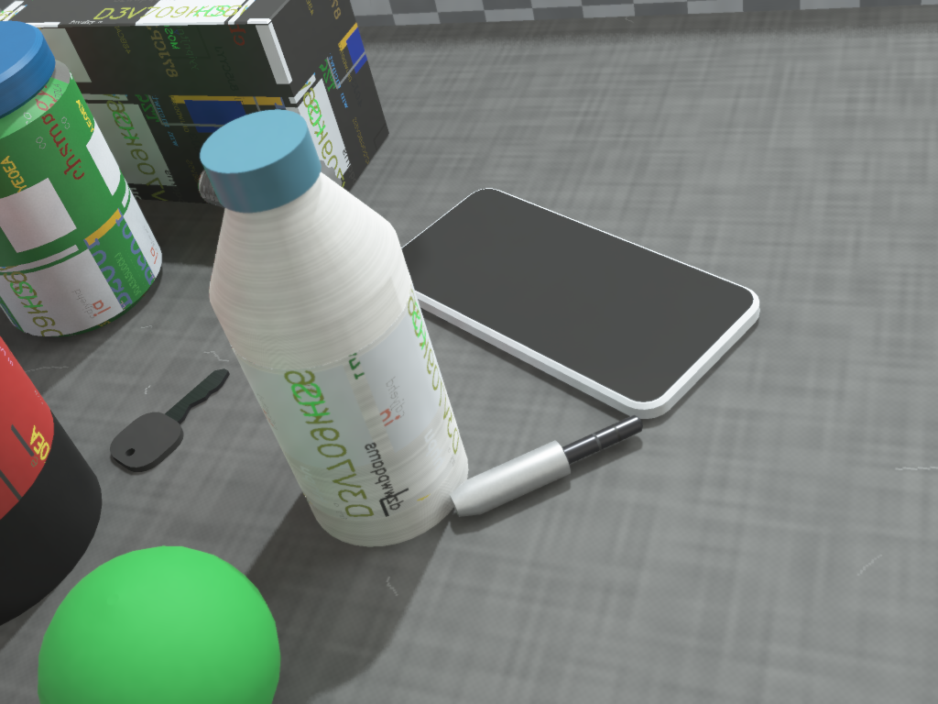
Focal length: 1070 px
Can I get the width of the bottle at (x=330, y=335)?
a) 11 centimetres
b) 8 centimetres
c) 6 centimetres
c
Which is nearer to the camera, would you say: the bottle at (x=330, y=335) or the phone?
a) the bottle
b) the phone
a
